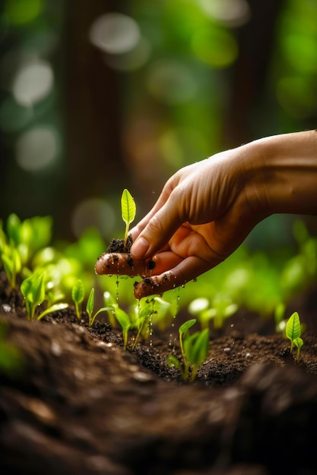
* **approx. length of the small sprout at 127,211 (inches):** 2.3
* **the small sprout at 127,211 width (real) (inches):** 0.6
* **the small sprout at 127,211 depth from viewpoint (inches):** 26.0
